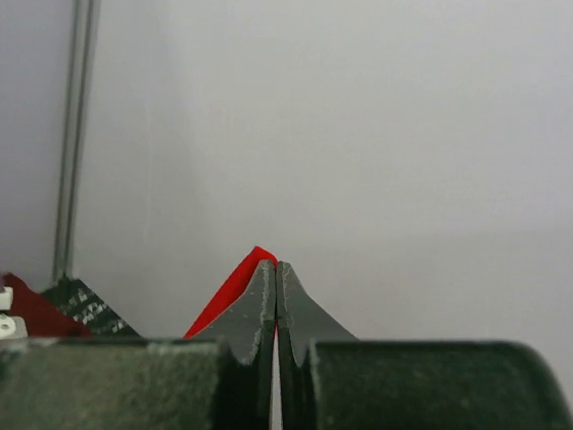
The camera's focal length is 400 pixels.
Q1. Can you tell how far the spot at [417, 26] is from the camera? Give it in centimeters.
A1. 43.2

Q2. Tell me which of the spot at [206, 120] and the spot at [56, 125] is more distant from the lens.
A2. spot at [56, 125]

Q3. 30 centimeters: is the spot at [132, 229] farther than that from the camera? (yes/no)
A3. yes

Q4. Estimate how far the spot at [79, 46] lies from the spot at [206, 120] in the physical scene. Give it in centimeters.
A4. 30.3

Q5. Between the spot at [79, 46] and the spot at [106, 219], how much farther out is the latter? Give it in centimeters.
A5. 11.9

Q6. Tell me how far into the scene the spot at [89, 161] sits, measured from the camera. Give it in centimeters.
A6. 80.1

